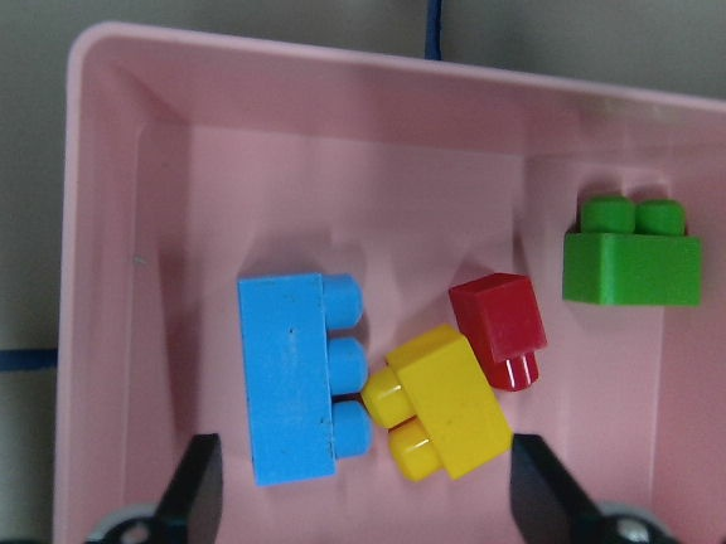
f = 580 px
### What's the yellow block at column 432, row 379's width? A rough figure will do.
2 inches

